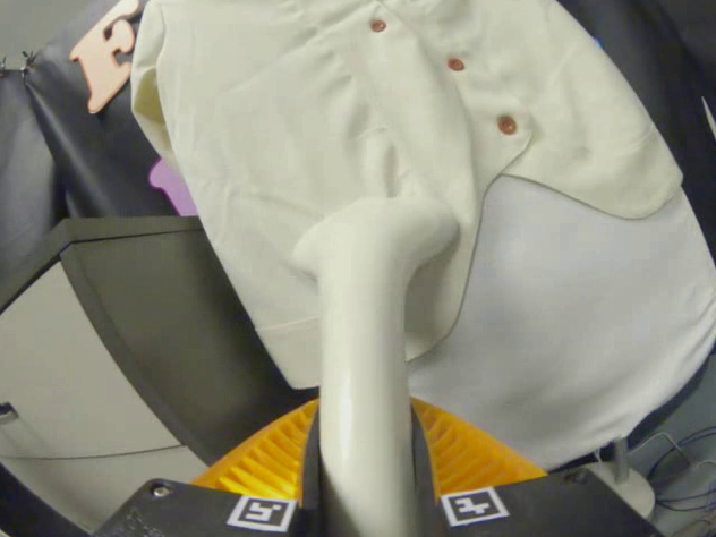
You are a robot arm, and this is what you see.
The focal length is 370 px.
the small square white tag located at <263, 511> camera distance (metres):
0.065
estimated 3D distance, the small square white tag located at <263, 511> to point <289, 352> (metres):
0.233
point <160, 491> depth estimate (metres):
0.066
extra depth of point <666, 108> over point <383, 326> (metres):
0.369
